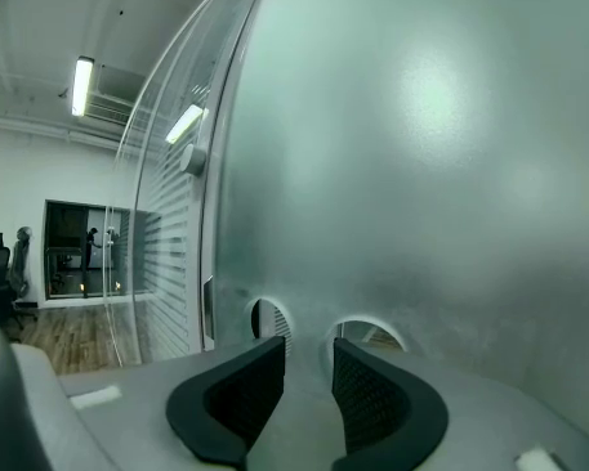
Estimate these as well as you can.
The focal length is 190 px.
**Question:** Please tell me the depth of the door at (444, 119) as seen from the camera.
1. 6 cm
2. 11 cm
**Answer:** 1

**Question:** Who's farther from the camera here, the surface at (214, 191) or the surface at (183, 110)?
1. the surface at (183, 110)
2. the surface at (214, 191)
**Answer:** 1

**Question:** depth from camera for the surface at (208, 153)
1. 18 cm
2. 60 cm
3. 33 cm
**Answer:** 1

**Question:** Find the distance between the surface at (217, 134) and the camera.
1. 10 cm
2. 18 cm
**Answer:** 2

